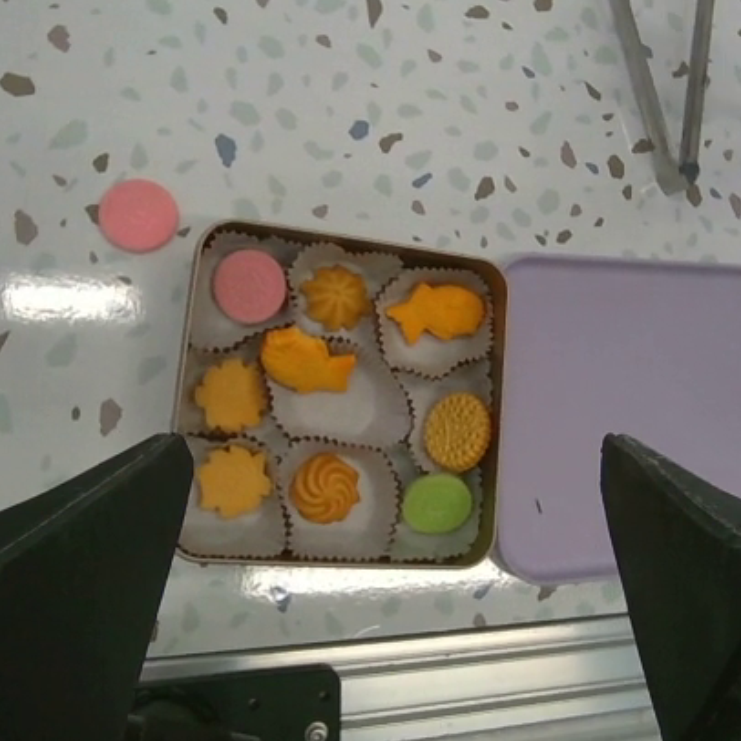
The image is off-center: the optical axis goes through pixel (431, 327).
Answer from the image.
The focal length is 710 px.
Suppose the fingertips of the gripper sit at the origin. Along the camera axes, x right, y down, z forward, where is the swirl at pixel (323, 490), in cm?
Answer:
[-5.6, 7.3, 27.6]
